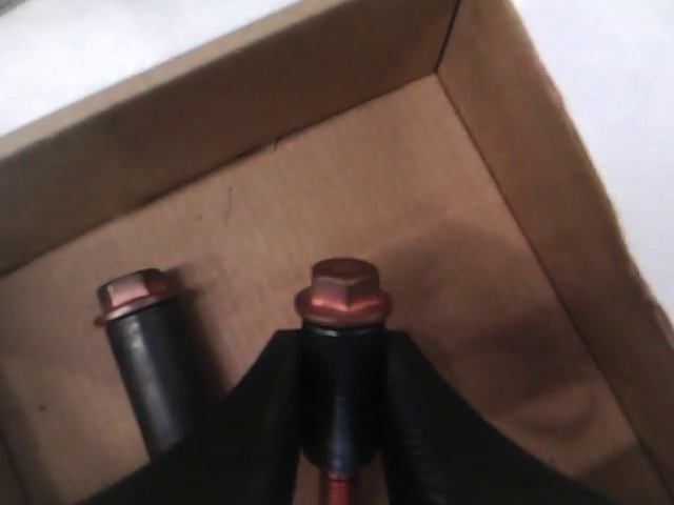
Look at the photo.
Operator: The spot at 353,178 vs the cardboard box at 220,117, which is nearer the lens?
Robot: The cardboard box at 220,117.
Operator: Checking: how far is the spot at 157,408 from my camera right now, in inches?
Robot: Approx. 4.8 in.
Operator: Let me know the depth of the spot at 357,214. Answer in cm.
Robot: Approx. 14.8 cm.
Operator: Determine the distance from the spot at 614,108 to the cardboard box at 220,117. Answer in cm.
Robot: Approx. 11.3 cm.
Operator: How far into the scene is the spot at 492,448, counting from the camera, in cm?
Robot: Approx. 7.2 cm.
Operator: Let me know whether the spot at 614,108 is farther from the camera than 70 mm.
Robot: Yep.
